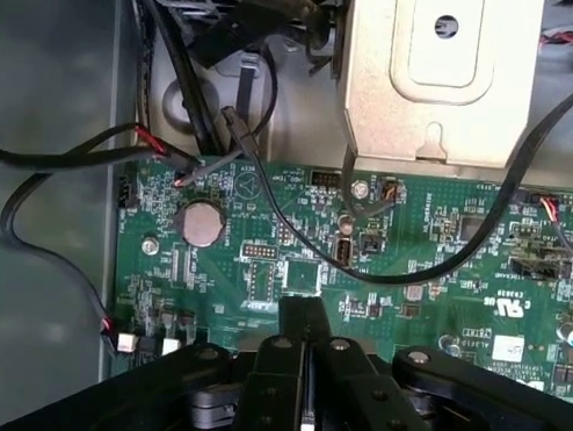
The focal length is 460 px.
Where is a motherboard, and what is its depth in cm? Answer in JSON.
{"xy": [429, 238], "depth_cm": 20.7}
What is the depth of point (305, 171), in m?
0.209
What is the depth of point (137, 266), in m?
0.220
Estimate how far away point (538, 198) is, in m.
0.187
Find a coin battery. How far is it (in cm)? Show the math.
Location: (200, 223)
Edge pixels: (191, 201), (212, 245)
Span in pixels = sqrt((212 - 191)**2 + (245 - 201)**2) = 49 px
True span ~ 2.2 cm
Distance from the camera = focal length * true span / span in pixels = 460 * 2.2 / 49 = 20.7 cm
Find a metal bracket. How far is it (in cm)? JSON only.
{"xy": [452, 30], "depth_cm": 12.1}
